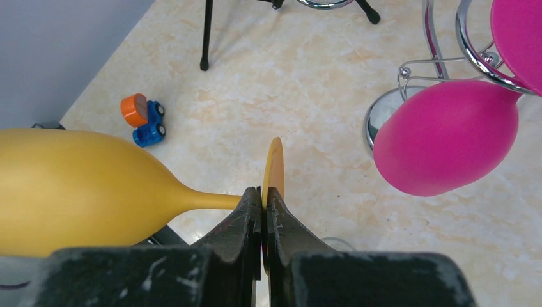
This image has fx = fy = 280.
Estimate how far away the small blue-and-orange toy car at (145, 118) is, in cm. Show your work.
Physical size: about 10.1 cm
Opposite edges: (136, 94), (155, 143)
Size in the image = sqrt((155 - 136)^2 + (143 - 94)^2) = 53 px
Distance from the camera = focal length * physical size / size in the image = 280 * 10.1 / 53 = 53.4 cm
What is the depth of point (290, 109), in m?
0.509
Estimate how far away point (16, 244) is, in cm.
14.1
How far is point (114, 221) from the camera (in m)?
0.144
